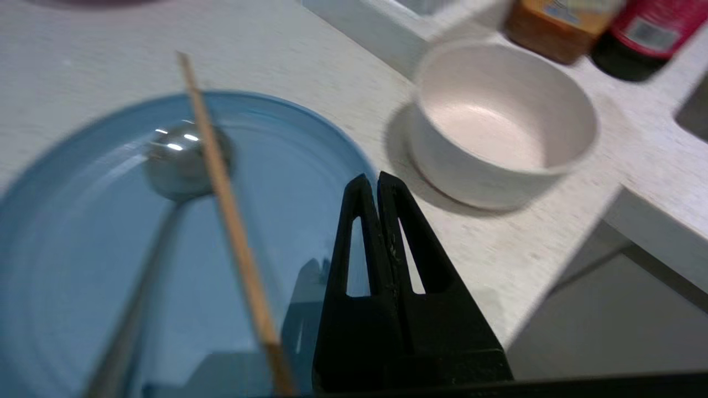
Is the light-blue plate at (84,210) most distant from the right or left edge of the photo?
(A) right
(B) left

(A) right

If you covered the left half of this photo with your hand, would most of the light-blue plate at (84,210) still be visible?
(A) no
(B) yes

(A) no

Would the cream-white bowl at (502,136) be on the left or right hand side of a person looking over the camera's shoulder?
(A) right
(B) left

(A) right

